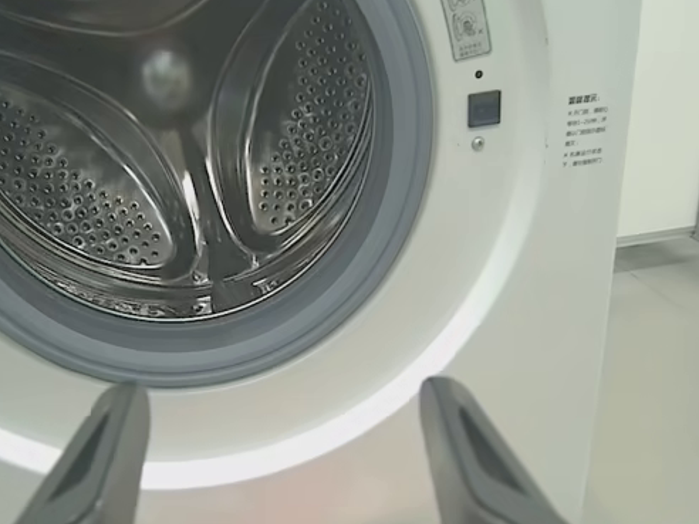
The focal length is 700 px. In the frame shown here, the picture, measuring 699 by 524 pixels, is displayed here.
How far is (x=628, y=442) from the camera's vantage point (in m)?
0.83

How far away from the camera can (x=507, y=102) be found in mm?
441

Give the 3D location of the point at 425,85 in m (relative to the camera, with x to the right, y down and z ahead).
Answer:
(0.045, -0.104, 0.425)

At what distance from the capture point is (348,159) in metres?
0.47

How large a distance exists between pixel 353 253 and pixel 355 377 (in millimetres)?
93

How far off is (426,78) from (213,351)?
0.22 m

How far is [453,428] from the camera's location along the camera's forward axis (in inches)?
3.61

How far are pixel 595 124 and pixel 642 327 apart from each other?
2.308 feet

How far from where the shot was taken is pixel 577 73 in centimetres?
42.6

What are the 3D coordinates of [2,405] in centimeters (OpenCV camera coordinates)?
(-23.0, 9.6, 44.2)

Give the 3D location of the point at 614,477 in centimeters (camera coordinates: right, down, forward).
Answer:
(28.3, 23.3, 77.9)

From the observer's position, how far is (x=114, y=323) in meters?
0.47

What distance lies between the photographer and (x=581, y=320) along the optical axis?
1.652 feet

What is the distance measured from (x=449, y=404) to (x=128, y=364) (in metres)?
0.40

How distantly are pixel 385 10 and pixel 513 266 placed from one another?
18.2 cm

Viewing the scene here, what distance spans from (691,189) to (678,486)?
1.975ft

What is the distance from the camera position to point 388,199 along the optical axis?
0.45 metres

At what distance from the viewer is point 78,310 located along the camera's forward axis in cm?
45.5
